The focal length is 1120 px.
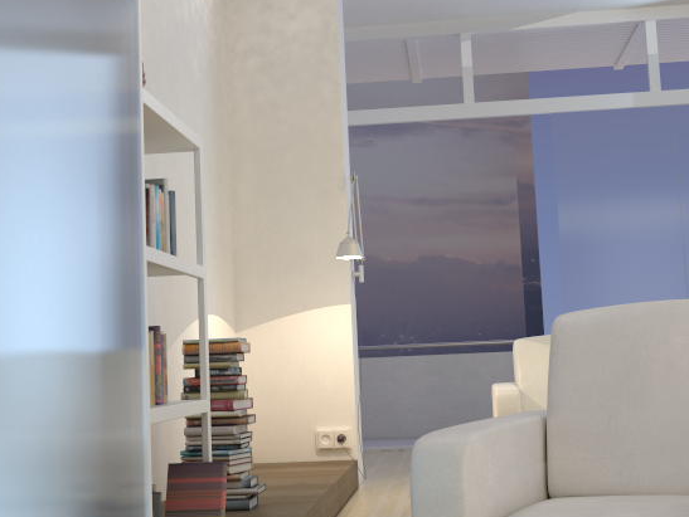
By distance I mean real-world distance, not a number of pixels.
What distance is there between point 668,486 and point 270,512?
2085 mm

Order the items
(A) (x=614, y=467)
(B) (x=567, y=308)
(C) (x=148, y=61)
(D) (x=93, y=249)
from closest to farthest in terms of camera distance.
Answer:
(D) (x=93, y=249), (A) (x=614, y=467), (C) (x=148, y=61), (B) (x=567, y=308)

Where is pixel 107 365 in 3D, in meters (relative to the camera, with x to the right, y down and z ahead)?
(-0.44, 0.20, 2.08)

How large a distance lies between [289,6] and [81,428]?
17.6 feet

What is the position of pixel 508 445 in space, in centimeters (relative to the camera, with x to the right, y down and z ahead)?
(38, 44, 262)

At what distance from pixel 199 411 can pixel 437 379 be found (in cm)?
672

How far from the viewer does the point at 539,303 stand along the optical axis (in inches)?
668

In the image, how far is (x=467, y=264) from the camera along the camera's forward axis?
15685 mm

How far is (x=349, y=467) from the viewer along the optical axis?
20.3 ft

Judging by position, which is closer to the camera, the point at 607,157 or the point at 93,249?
the point at 93,249

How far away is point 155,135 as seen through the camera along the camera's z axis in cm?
371

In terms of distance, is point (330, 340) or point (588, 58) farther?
point (588, 58)

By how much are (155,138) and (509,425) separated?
1.72m

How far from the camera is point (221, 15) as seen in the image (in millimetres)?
6833

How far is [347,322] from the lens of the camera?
6.72m

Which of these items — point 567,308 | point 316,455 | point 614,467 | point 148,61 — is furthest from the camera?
point 567,308

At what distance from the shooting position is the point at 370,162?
1491 centimetres

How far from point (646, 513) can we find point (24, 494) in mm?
1320

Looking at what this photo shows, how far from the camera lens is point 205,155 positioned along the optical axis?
6.20 metres

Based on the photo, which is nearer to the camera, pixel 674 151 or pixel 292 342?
pixel 292 342

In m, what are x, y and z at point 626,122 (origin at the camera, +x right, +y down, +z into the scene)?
(2.34, -1.13, 9.25)

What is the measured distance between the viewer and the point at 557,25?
30.7ft

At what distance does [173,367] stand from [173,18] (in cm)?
176
